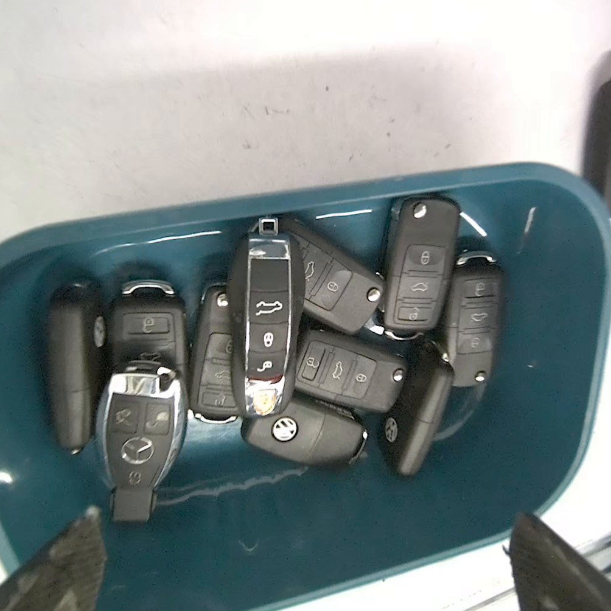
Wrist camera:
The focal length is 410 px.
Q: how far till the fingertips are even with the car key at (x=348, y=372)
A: 10 centimetres.
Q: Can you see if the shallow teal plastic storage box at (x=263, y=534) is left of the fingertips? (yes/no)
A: Yes.
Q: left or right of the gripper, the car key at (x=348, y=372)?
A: Right.
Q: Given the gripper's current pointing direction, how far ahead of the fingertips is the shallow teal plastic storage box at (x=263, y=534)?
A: 7 centimetres.
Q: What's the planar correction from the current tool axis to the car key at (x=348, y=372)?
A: Right by 3 centimetres, down by 3 centimetres.
